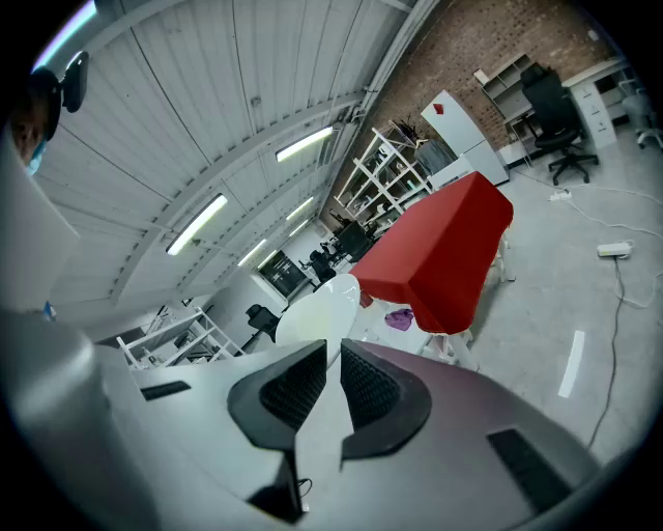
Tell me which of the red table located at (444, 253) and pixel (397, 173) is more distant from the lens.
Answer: pixel (397, 173)
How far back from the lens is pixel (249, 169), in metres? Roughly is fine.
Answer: 2.14 metres
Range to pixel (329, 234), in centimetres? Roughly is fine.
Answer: 543 centimetres
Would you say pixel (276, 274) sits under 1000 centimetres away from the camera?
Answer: yes
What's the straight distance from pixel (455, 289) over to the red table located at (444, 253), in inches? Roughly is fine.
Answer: 5 inches
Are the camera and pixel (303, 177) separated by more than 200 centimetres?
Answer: yes
